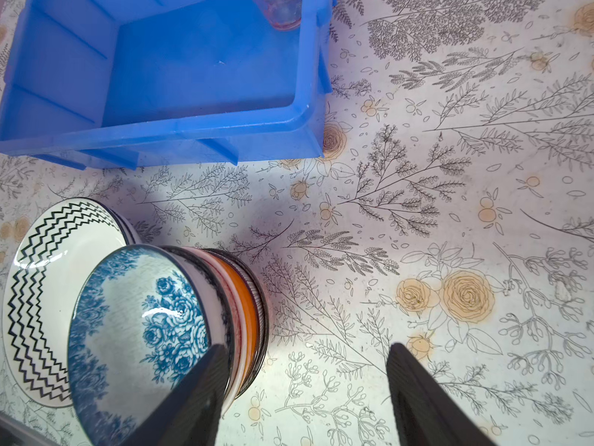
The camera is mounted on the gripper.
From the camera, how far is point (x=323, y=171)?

The camera is 25.7 centimeters from point (x=323, y=171).

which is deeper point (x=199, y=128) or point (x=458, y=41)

It's point (x=458, y=41).

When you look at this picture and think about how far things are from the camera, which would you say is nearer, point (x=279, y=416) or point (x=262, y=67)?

Point (x=279, y=416) is closest.

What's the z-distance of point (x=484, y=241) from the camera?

Approximately 20.3 centimeters.

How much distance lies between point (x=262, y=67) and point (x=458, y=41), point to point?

roughly 20.5 centimeters

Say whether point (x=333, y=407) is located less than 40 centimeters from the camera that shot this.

Yes

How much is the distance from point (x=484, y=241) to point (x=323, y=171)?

15.4 centimeters or so.

